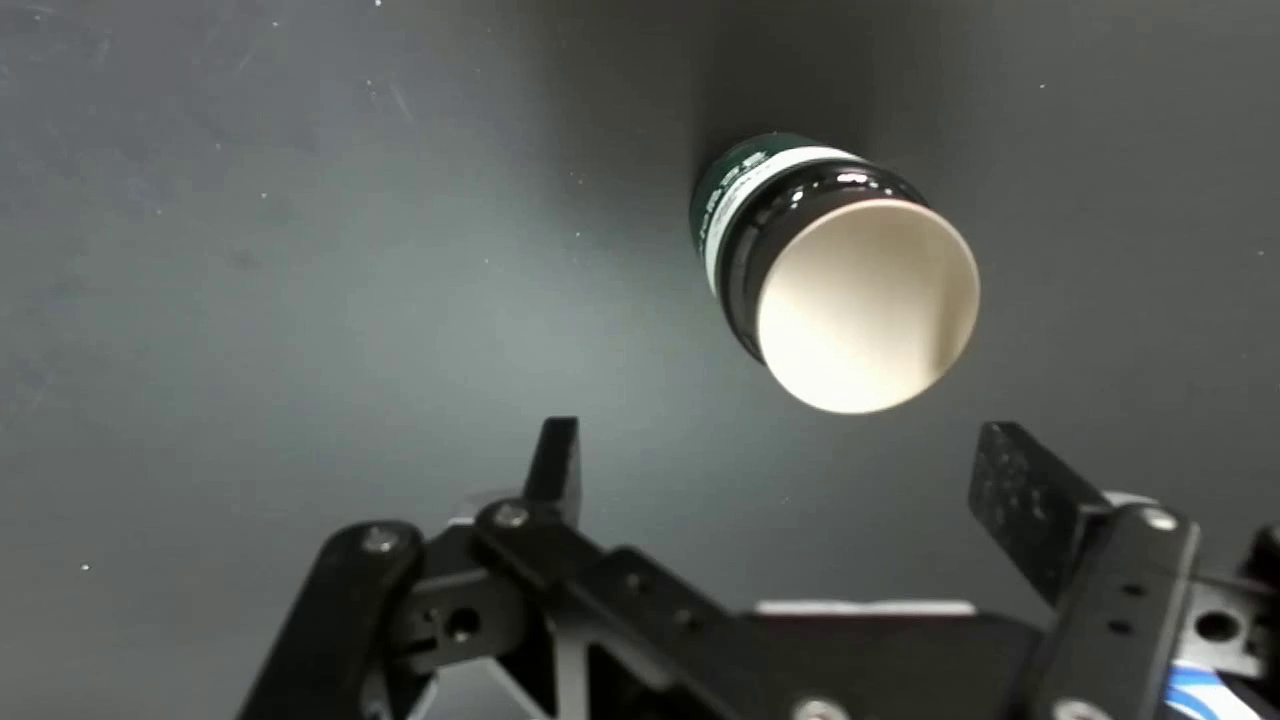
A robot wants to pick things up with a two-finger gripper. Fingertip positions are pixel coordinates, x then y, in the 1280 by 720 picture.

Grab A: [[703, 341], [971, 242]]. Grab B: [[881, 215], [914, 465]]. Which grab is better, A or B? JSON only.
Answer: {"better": "A", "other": "finger_hits_object"}

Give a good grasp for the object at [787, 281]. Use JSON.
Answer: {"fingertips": [[723, 371], [949, 155]]}

